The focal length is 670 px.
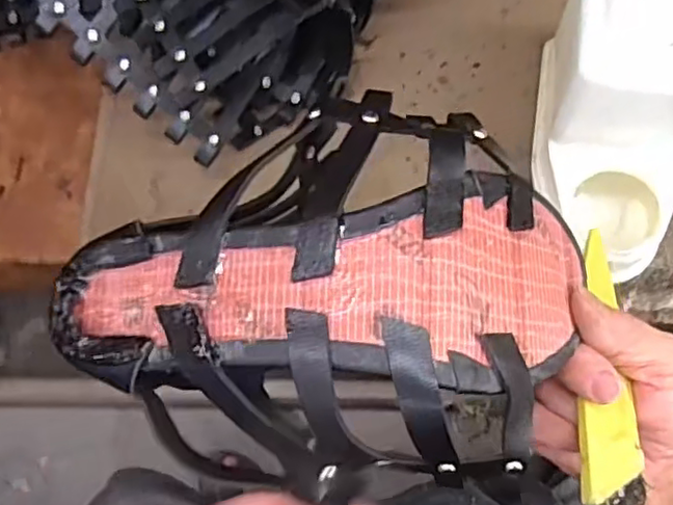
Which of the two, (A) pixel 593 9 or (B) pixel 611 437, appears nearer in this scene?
(B) pixel 611 437

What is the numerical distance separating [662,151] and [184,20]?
0.329 m

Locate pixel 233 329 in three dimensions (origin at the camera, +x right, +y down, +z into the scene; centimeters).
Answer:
(-3.5, 2.8, 24.2)

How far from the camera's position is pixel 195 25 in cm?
46.7

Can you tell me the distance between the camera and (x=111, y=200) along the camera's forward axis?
0.514m

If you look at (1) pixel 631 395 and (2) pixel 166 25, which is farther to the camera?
(2) pixel 166 25

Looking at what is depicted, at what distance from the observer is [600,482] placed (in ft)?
0.826

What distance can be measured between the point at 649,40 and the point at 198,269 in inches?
12.44

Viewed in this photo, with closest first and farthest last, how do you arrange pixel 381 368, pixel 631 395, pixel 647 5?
pixel 381 368
pixel 631 395
pixel 647 5

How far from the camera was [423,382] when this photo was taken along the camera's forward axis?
217mm

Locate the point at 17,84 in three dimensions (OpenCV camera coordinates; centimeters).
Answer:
(-24.2, -12.7, 56.1)

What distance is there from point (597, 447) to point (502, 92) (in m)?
0.344

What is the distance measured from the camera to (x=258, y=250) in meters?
0.247

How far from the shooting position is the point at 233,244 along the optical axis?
0.818 ft

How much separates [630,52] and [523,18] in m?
0.171

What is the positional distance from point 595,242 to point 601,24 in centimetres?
18.0

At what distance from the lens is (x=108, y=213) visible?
1.664 ft

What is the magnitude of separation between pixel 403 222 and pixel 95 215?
1.107ft

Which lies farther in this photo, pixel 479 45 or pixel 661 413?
pixel 479 45

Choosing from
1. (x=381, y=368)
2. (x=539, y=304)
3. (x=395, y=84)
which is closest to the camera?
(x=381, y=368)

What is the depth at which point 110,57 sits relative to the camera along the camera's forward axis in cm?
48.9

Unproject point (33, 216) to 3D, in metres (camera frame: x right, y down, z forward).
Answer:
(-0.216, -0.024, 0.518)

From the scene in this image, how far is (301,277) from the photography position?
9.29 inches
